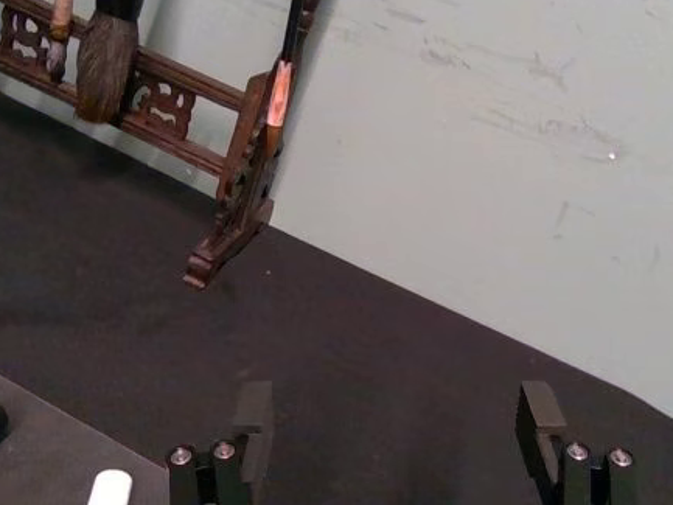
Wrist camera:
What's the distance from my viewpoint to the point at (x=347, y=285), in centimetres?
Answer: The camera is 42.2 centimetres from the point at (x=347, y=285).
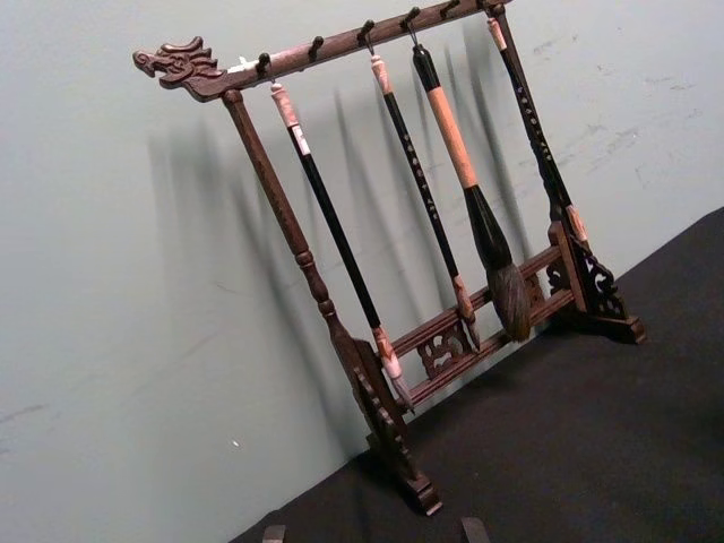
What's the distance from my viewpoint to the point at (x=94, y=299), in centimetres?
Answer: The camera is 34.3 centimetres from the point at (x=94, y=299).
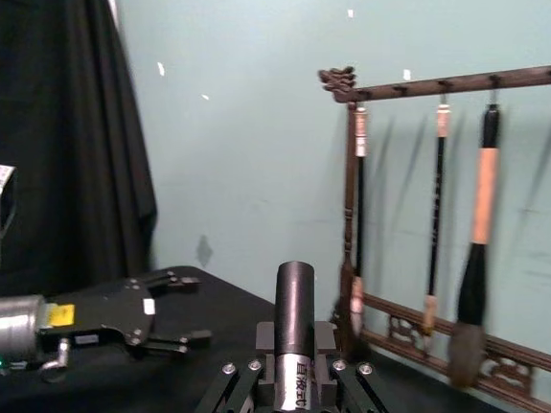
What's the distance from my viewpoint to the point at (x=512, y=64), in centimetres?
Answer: The camera is 35.5 centimetres from the point at (x=512, y=64).
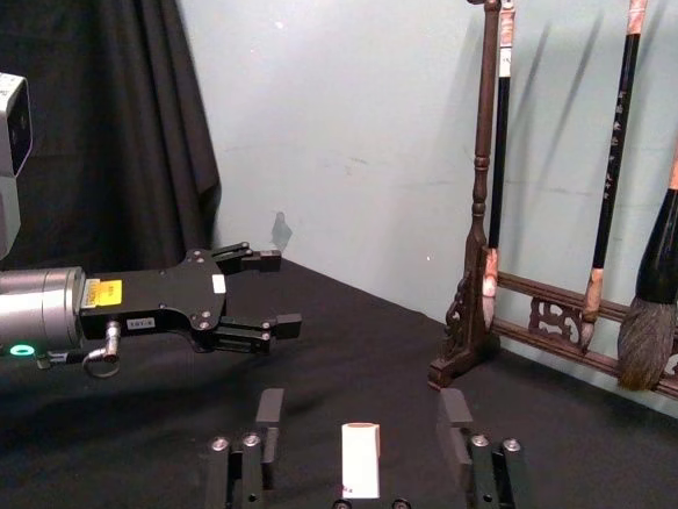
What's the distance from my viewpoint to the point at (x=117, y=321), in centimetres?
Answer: The camera is 31.0 centimetres from the point at (x=117, y=321).
